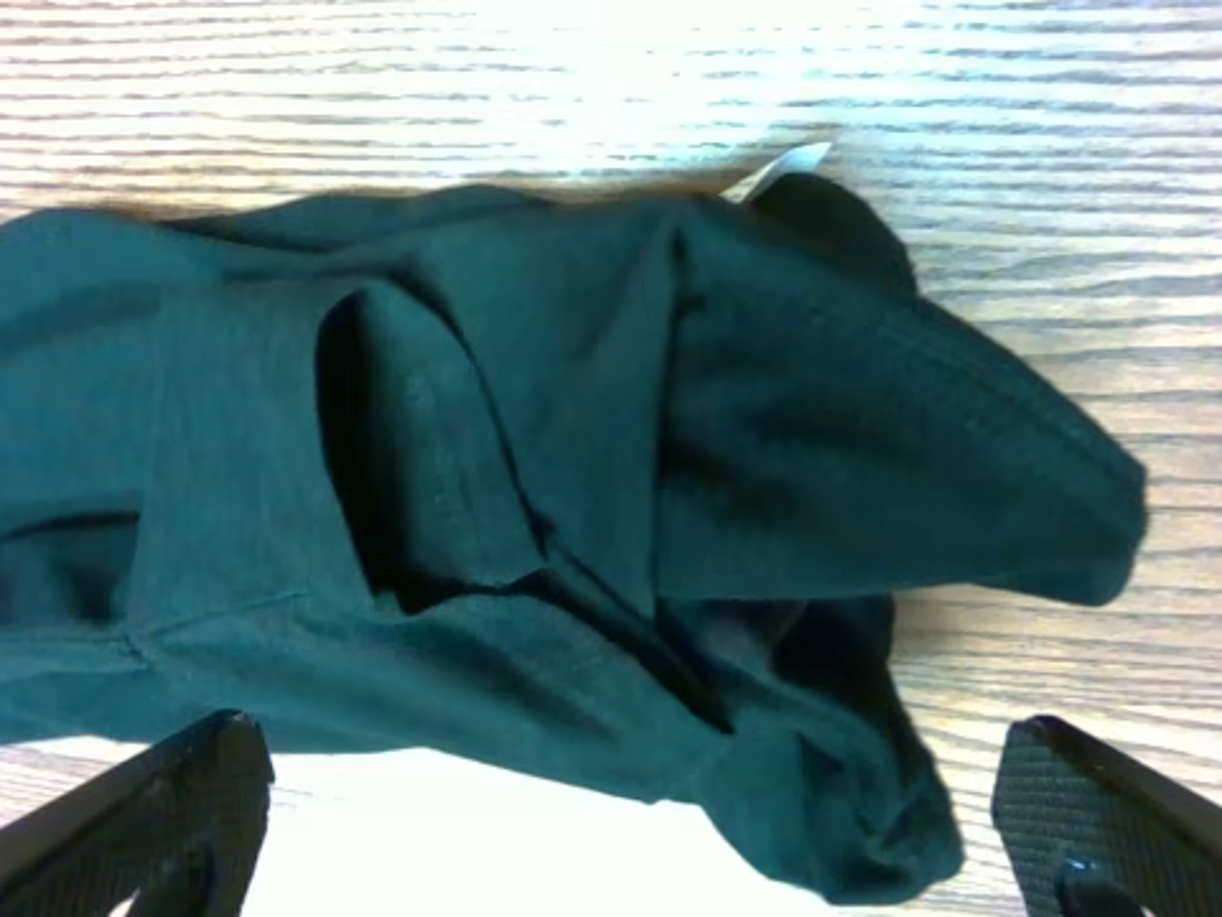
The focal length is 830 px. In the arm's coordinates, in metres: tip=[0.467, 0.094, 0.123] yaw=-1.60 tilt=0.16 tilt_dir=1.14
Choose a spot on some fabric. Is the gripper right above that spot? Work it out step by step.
Fabric: pixel (472, 472)
Where the gripper would land: (693, 470)
Offset right in the picture ≈ -0.050 m
Offset up in the picture ≈ -0.004 m
Picture right, in the arm's axes = (cos(yaw), sin(yaw)) = (cos(-1.60), sin(-1.60)) = (-0.029, -1.000)
Picture up, in the arm's axes = (-sin(yaw), cos(yaw)) = (1.000, -0.029)
Move = offset right * picture right + offset up * picture up = -0.050 * (-0.029, -1.000) + (-0.004) * (1.000, -0.029) = (-0.003, 0.050) m
Goal = tip + move = (0.467, 0.094) + (-0.003, 0.050) = (0.464, 0.144) m
Distance to move = sqrt((-0.003)^2 + 0.050^2) = 0.050 m
Lined up (within 0.02 m)? 0.050 >= 0.02, so no
